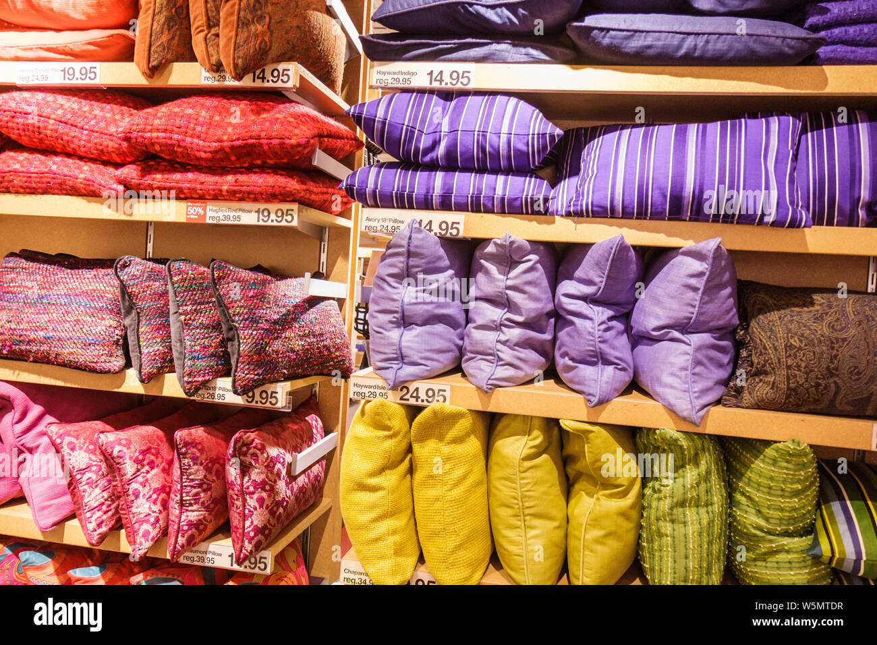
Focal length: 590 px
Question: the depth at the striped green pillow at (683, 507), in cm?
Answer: 111.5 centimeters

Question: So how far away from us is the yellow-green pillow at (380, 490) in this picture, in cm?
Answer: 117.7 centimeters

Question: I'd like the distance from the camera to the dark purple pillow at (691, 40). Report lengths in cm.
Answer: 108.9 centimeters

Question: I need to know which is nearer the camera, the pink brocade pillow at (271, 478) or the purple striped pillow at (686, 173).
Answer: the purple striped pillow

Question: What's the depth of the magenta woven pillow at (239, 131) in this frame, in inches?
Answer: 48.2 inches

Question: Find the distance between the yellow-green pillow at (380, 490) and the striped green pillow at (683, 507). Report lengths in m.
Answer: 0.585 meters

